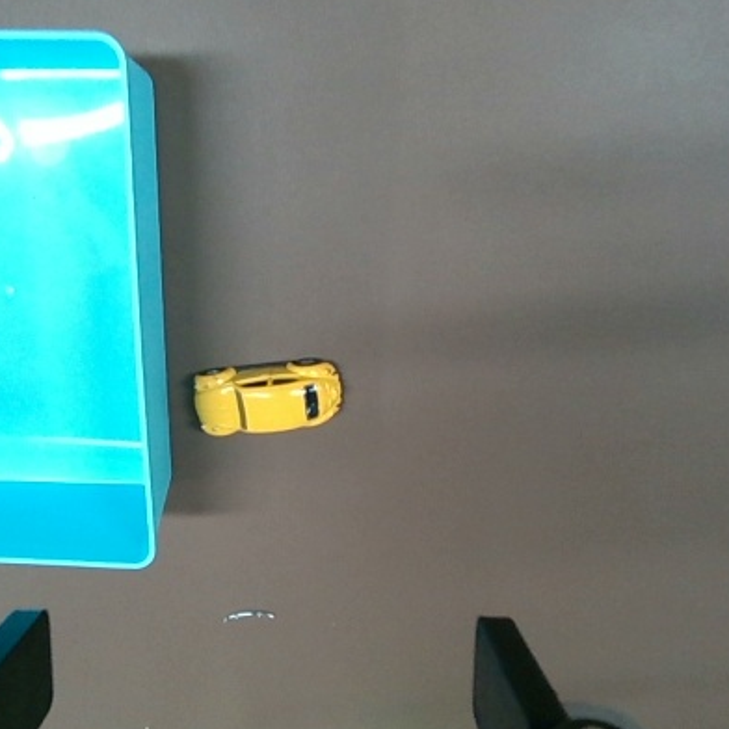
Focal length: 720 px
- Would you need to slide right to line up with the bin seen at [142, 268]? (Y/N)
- N
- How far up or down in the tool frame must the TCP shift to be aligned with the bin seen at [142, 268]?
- The gripper's vertical error to the bin seen at [142, 268], expressed in its own frame, is 108 millimetres up.
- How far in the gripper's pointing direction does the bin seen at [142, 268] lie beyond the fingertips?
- Moving straight along its axis, the tool tip reaches the level of the bin seen at [142, 268] after 270 millimetres.
